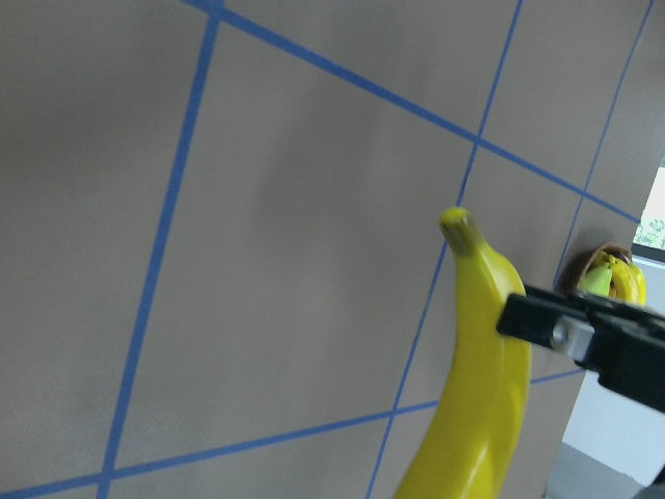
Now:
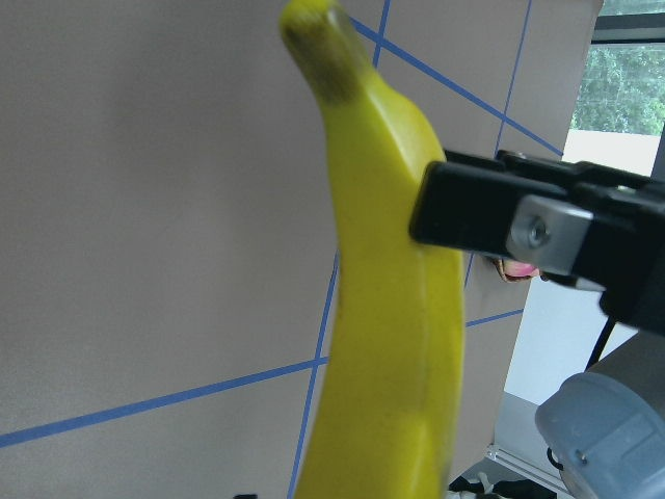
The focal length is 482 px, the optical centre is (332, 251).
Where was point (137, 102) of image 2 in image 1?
[289, 210]
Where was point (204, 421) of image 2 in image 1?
[301, 458]
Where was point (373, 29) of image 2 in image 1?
[473, 133]
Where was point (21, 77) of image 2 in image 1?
[217, 200]
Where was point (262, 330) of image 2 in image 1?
[354, 384]
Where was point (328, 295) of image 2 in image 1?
[410, 356]
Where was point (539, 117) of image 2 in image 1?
[619, 190]
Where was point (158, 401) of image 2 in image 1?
[271, 440]
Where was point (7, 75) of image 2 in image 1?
[209, 200]
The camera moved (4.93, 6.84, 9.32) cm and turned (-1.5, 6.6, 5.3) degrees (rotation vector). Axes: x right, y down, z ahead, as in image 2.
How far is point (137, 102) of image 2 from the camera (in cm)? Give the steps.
Match in image 1: (289, 210)
Lens distortion: small
With the camera's turn undone = (289, 210) rotated by (1.5, -6.6, -5.3) degrees = (228, 203)
Disparity in y = 203 - 102 = 101 px
Pixels from centre = 203 - 251 = -48 px
Depth = (focal length * move down - pixels from centre * move ahead) / disparity = (482 * 6.84 - (-48) * 9.32) / 101 = (3296.88 - (-447.36)) / 101 = 3744.24 / 101 = 37.1 cm
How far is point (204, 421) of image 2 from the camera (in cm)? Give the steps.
Match in image 1: (301, 458)
Lens distortion: small
With the camera's turn undone = (301, 458) rotated by (1.5, -6.6, -5.3) degrees = (264, 450)
Disparity in x = 264 - 204 = 60 px
Pixels from centre = 264 - 332 = -68 px
Depth = (focal length * move right - pixels from centre * move ahead) / disparity = (482 * 4.93 - (-68) * 9.32) / 60 = (2376.26 - (-633.76)) / 60 = 3010.02 / 60 = 50.2 cm
